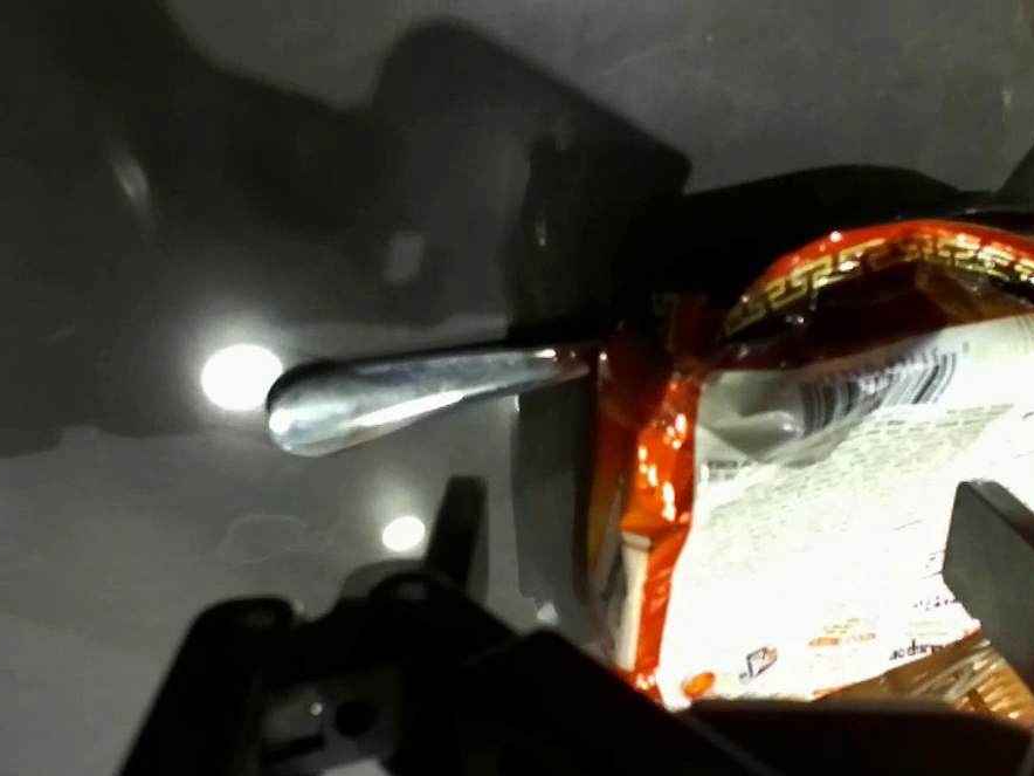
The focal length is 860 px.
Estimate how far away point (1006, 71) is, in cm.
18.0
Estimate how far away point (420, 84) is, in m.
0.14
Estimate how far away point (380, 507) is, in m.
0.20
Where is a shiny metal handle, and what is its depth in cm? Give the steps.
Pixel: (421, 393)
Endpoints: (265, 423), (550, 345)
Apparent span = sqrt((550 - 265)^2 + (423 - 345)^2) = 295 px
Real span ≈ 6.0 cm
Distance from the camera = focal length * real span / apparent span = 860 * 6.0 / 295 = 17.5 cm
